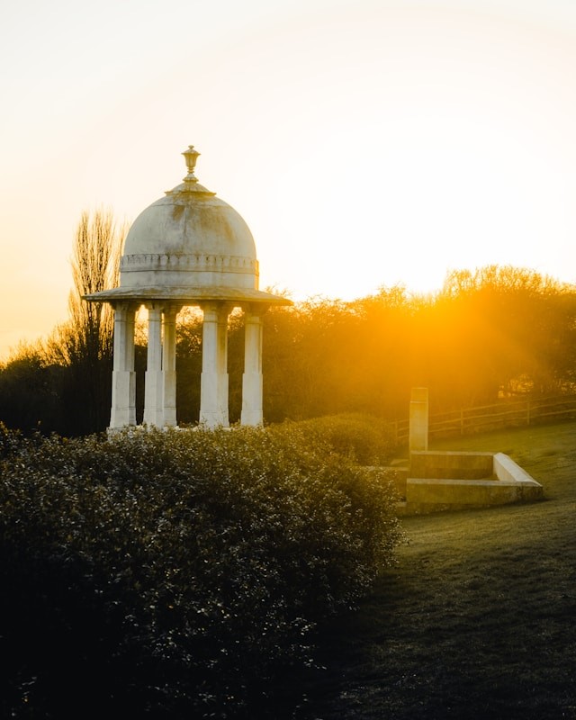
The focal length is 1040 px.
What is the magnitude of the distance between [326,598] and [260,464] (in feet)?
6.37

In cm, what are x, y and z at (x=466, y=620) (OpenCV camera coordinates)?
(193, 281, 1125)

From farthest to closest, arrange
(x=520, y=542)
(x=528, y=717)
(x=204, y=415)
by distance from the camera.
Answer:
(x=204, y=415)
(x=520, y=542)
(x=528, y=717)

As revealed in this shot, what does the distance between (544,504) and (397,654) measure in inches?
351

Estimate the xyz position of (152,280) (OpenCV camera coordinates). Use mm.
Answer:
(-3469, -2040, 26703)

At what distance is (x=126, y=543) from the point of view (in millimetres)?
7977

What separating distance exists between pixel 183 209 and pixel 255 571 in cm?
1825

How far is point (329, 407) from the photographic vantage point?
4338 centimetres

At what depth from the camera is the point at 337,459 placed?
614 inches

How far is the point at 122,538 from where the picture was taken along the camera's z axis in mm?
8102

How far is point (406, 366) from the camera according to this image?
45750 mm

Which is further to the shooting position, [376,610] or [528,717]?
[376,610]

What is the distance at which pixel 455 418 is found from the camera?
43.9 metres

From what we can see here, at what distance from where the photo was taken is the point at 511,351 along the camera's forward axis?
45875mm

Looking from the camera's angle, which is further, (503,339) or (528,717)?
(503,339)

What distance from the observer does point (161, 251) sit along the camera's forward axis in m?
26.7

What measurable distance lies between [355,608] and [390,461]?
860 inches

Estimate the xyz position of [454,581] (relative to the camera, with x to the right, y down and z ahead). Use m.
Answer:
(2.08, 2.76, 12.97)

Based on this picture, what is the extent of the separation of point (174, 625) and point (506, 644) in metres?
3.93

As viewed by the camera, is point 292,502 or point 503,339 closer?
point 292,502

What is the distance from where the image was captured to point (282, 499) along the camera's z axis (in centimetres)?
1195

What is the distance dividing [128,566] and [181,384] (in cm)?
3248

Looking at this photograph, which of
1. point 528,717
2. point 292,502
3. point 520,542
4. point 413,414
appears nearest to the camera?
point 528,717
